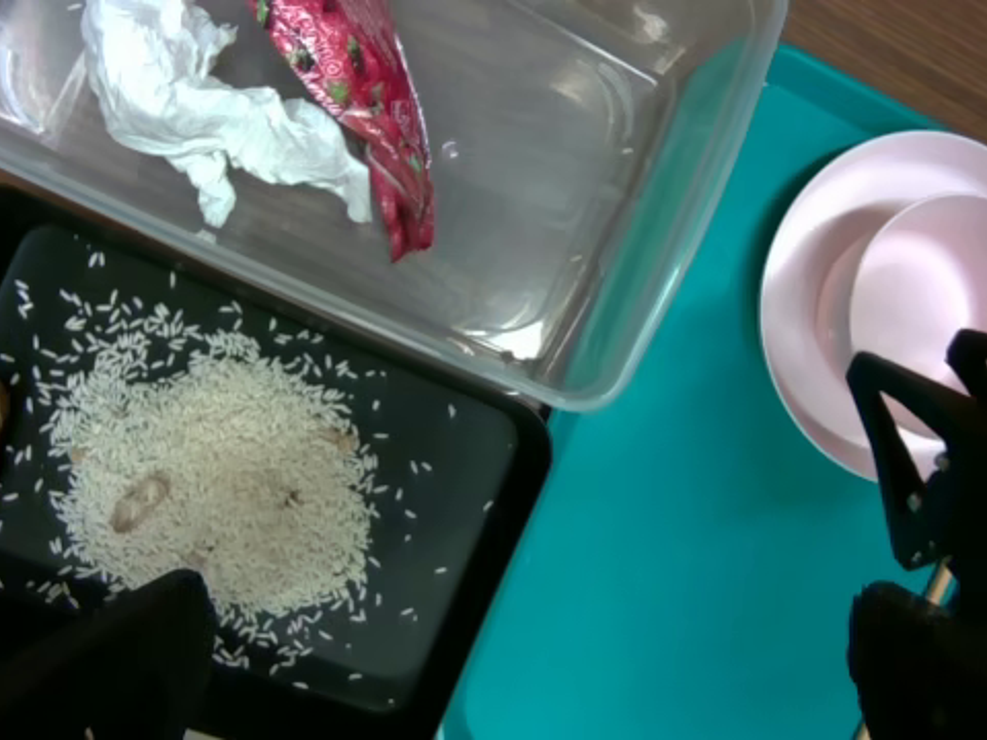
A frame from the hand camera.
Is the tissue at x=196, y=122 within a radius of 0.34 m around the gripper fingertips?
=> yes
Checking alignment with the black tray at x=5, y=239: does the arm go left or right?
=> left
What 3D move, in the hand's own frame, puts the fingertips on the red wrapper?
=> left 0.086 m, up 0.077 m, forward 0.245 m
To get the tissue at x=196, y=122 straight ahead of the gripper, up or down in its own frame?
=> up
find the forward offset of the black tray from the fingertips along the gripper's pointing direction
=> roughly 0.218 m
